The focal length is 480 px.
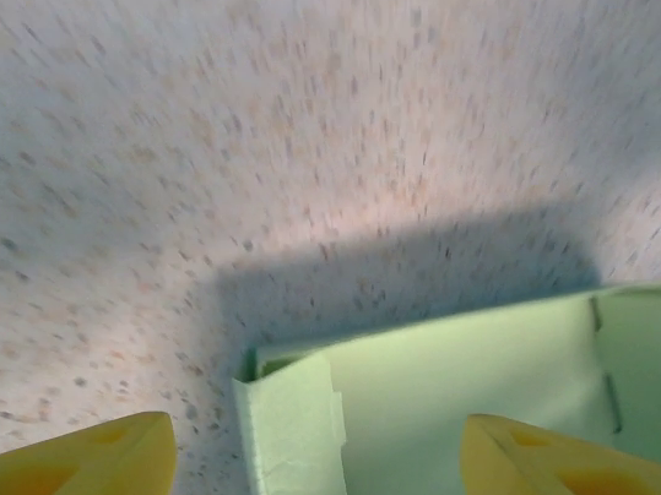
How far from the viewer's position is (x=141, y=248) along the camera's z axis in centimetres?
16.4

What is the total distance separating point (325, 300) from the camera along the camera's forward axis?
178 mm

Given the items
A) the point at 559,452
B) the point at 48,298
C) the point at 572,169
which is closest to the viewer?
the point at 559,452

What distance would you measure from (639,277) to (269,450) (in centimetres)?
17.3

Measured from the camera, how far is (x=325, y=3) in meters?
0.18

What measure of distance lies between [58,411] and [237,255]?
81 mm

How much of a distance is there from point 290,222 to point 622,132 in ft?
0.48

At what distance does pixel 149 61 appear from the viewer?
0.17 meters

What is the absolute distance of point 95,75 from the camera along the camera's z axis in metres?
0.16

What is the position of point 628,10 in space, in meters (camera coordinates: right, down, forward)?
(0.127, -0.101, 0.211)

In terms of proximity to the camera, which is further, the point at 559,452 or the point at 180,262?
the point at 180,262

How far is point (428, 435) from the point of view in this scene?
0.18 meters

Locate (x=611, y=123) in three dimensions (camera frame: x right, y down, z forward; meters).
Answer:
(0.119, -0.052, 0.207)

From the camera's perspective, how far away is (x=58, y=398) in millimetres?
156

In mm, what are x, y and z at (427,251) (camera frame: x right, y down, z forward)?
(37, 2, 187)

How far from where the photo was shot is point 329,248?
179 mm

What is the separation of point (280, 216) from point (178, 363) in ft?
0.21

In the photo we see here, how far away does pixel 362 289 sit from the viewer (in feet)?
0.59

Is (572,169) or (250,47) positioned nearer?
(250,47)

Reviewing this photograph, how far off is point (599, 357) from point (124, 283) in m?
0.19

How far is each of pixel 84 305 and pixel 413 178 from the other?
129 mm

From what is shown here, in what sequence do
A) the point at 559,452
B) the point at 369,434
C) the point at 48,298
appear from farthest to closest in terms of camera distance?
the point at 369,434 > the point at 48,298 > the point at 559,452

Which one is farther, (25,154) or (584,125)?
(584,125)
